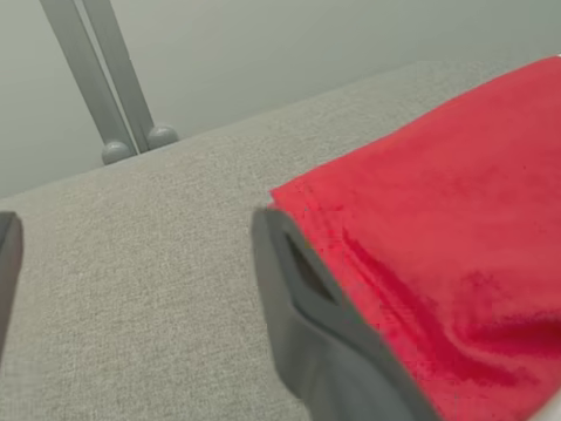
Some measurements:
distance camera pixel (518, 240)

233 mm.

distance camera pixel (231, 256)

340 mm.

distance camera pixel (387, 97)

453 mm.

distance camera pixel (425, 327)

233 mm.

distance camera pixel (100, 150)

766 mm.

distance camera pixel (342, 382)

83 mm.

